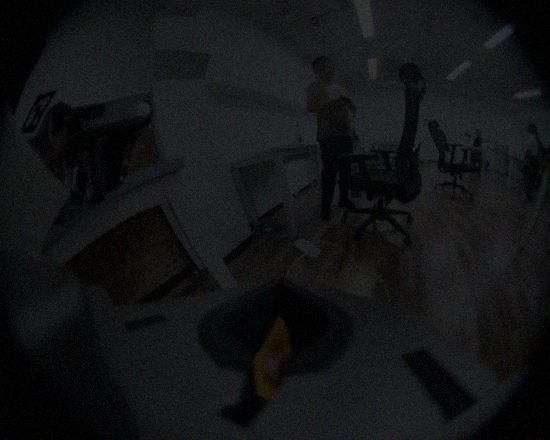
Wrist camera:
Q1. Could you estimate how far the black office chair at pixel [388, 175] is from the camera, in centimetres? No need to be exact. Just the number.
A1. 75

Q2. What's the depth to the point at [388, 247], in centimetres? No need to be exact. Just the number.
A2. 75

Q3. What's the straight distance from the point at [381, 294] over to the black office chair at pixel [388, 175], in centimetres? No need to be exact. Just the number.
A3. 78

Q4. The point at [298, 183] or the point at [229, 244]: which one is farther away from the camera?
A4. point at [298, 183]

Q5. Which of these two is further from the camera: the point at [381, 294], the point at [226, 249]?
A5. point at [226, 249]

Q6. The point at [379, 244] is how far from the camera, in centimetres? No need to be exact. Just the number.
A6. 81

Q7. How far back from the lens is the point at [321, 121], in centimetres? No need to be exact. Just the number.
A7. 100

